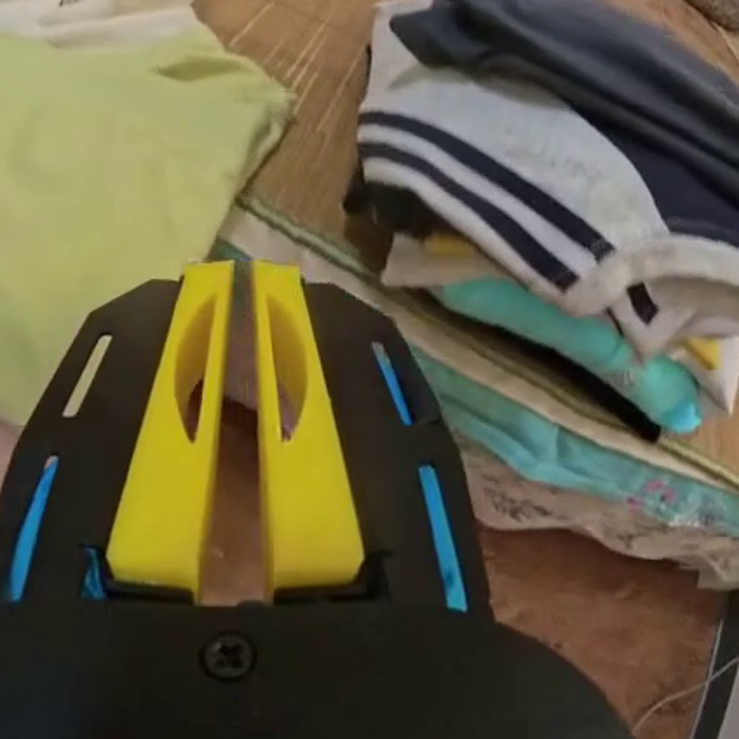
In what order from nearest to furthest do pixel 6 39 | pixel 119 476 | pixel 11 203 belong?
pixel 119 476
pixel 11 203
pixel 6 39

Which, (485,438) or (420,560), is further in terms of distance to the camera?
(485,438)

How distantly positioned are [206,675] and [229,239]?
29.8cm

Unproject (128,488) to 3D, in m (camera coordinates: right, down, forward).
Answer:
(-0.034, 0.019, 0.066)

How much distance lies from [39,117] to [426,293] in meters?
0.309

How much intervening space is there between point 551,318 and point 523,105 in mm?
137

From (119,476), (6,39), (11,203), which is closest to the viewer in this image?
(119,476)

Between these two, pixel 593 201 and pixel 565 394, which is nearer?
pixel 593 201

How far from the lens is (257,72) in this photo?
0.348m

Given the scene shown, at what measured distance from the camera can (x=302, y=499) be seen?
0.072 m

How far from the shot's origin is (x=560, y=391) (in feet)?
1.342

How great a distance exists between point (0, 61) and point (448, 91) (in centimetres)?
33.3

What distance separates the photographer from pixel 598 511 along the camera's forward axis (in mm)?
543

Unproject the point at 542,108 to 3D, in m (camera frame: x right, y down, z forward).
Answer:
(0.108, -0.141, 0.254)

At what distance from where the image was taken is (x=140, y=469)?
6.8 cm

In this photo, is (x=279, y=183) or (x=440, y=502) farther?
(x=279, y=183)

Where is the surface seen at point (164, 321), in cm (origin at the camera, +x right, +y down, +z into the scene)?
(-4.0, -0.9, 9.0)

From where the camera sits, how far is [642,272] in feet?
0.826

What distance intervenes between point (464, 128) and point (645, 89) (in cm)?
11.4

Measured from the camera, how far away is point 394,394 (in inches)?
3.53

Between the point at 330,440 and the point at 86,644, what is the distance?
4.7 centimetres

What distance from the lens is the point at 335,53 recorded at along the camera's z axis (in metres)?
0.437

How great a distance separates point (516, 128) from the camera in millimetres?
250
